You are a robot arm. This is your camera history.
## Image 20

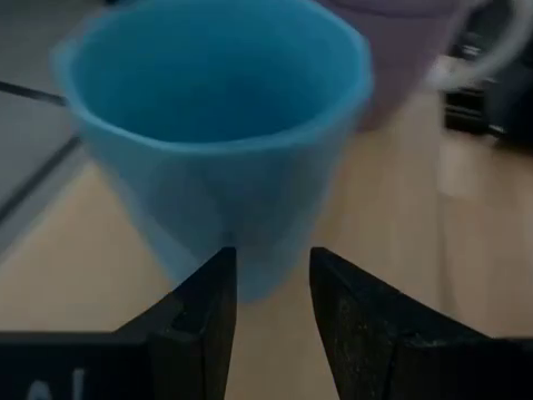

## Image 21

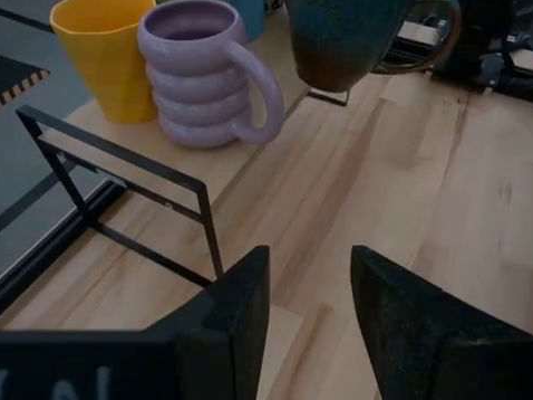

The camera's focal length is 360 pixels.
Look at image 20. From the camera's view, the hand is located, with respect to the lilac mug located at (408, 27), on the left.
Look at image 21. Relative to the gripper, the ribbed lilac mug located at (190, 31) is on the left.
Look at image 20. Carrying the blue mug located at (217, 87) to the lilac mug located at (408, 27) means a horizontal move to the right in the frame.
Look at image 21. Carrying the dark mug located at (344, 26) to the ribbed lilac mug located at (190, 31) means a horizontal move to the left in the frame.
